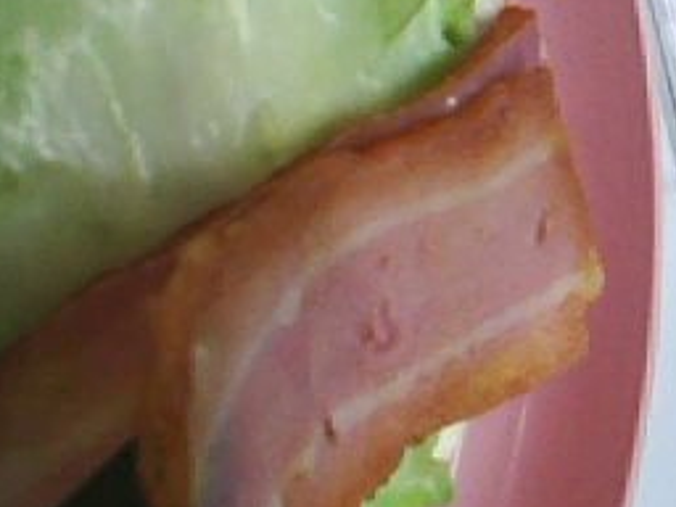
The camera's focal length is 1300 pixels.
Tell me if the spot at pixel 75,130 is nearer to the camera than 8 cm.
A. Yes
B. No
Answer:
B.
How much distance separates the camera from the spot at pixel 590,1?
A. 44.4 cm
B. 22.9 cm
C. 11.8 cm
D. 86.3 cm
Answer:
B.
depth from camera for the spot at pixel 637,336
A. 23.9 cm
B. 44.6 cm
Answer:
A.
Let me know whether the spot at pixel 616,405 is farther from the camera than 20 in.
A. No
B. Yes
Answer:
A.
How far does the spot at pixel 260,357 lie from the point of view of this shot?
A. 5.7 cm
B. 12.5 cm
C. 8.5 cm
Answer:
B.
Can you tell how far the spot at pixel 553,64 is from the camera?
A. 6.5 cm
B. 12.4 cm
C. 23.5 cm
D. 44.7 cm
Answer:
C.
